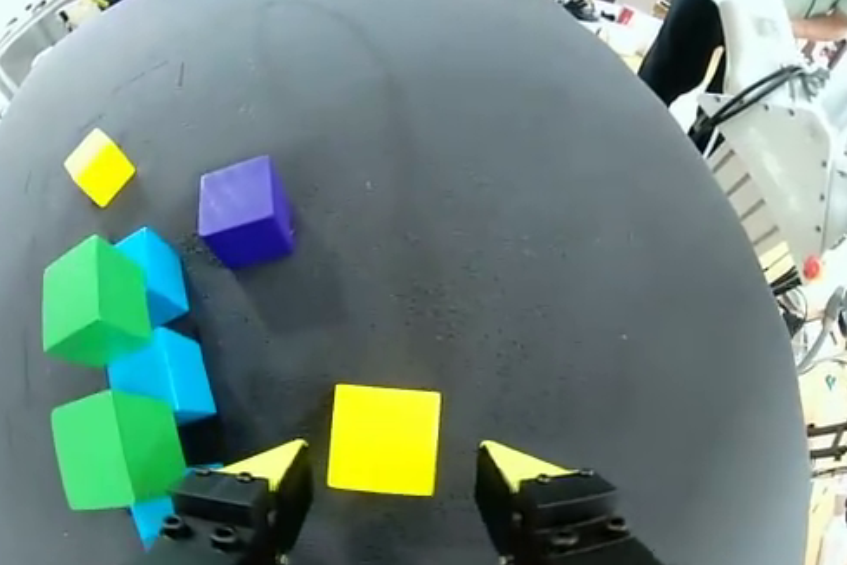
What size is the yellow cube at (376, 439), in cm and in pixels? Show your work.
Real size ≈ 3.1 cm
Endpoints: (330, 436), (437, 444)
Size in the image = √((437 − 330)² + (444 − 436)²) = 107 px
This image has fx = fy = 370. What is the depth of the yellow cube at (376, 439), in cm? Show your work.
Distance = focal length × real size ÷ size in the image = 370 × 3.1 ÷ 107 = 10.7 cm
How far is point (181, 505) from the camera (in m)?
0.065
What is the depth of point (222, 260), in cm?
13.6
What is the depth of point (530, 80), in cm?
18.8
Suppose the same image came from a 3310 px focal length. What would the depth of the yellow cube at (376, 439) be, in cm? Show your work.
Distance = focal length × real size ÷ size in the image = 3310 × 3.1 ÷ 107 = 95.9 cm
